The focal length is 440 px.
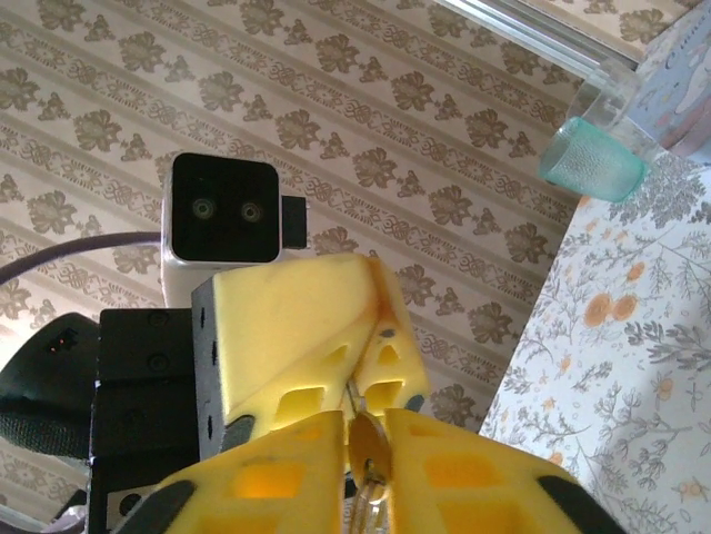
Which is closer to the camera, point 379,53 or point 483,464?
point 483,464

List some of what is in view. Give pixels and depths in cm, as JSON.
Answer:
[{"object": "brass key", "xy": [370, 443], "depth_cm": 8.1}]

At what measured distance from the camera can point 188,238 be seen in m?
0.155

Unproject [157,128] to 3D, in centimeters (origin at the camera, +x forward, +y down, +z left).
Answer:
(67.3, -21.6, 31.5)

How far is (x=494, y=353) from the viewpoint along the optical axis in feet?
2.232

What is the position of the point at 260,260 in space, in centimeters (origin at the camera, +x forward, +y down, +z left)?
(16.8, -0.2, 3.8)

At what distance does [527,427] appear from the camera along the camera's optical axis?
19.13 inches

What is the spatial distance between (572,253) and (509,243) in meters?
0.132

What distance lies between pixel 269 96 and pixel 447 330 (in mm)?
465

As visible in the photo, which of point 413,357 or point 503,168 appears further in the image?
point 503,168

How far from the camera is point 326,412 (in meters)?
0.087

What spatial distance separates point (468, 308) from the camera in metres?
0.683

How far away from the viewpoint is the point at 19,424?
178mm

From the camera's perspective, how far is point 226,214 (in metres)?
0.163

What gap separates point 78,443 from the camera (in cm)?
18.0

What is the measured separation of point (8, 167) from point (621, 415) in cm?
85.9

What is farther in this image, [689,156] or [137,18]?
[137,18]

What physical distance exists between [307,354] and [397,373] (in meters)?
0.024
